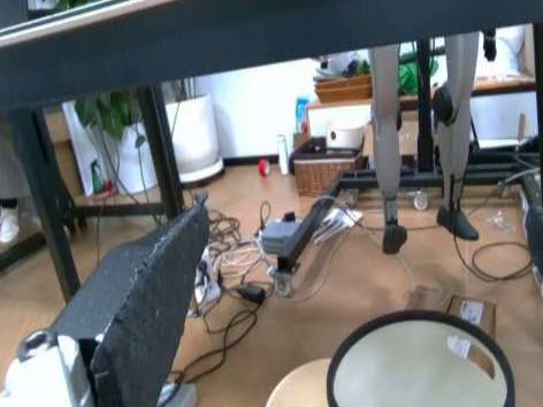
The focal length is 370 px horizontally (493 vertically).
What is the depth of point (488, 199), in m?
1.94
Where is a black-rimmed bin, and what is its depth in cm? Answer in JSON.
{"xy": [422, 386], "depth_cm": 58.5}
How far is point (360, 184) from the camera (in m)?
2.07
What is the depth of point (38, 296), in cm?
183.2
